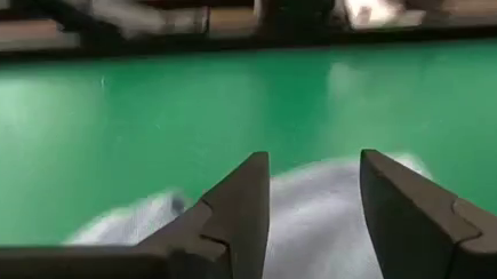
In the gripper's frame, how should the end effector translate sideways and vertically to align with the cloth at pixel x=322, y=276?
right: 11 mm, down: 72 mm
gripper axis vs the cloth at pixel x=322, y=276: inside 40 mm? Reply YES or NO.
NO
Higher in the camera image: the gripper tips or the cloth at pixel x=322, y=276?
the gripper tips
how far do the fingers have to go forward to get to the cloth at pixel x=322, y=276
34 mm
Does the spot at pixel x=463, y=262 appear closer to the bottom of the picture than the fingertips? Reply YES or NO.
YES
